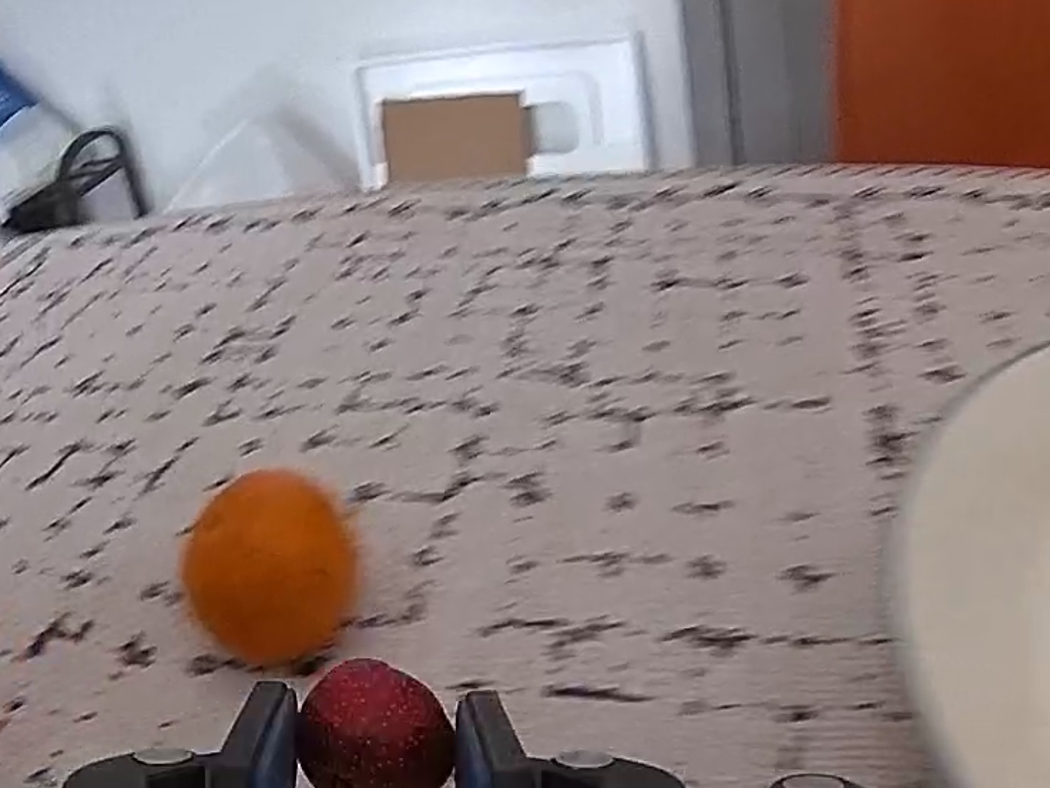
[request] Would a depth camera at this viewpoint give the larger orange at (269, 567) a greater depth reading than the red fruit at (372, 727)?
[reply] Yes.
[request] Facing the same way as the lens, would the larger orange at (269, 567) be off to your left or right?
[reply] Left.
